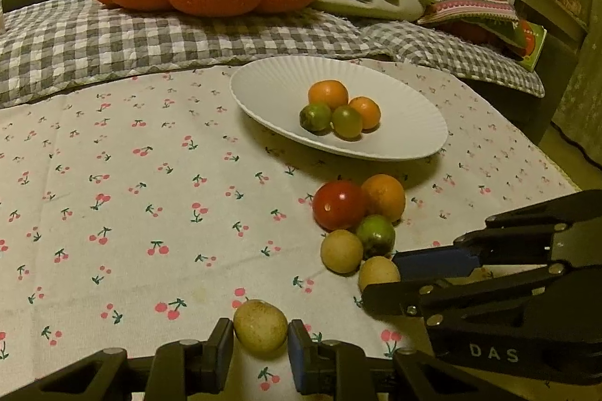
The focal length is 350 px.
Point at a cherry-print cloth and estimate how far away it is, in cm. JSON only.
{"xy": [124, 213], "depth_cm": 23.3}
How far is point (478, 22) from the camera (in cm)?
56.5
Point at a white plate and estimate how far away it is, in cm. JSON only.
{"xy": [269, 89], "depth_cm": 32.8}
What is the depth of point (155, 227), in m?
0.226
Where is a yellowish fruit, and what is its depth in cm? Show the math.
Pixel: (378, 269)
Edge pixels: (358, 277), (396, 266)
Size in the image = √((396 − 358)² + (277 − 266)²) = 40 px
True size ≈ 2.4 cm
Distance = focal length × true size / size in the image = 350 × 2.4 / 40 = 21.0 cm
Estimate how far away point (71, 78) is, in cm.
33.4
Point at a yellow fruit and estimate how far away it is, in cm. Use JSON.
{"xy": [386, 196], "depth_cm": 22.8}
